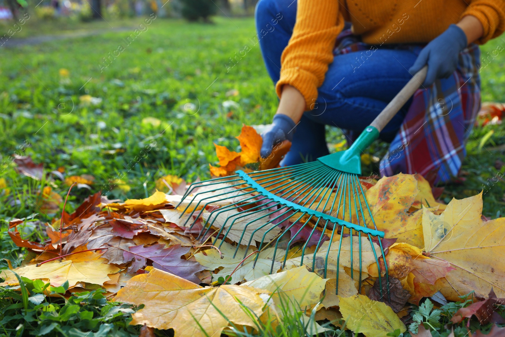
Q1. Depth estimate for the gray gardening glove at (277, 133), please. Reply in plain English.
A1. Somewhere near 47.8 inches.

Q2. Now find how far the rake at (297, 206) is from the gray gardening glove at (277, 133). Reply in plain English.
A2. Close to 10.4 inches.

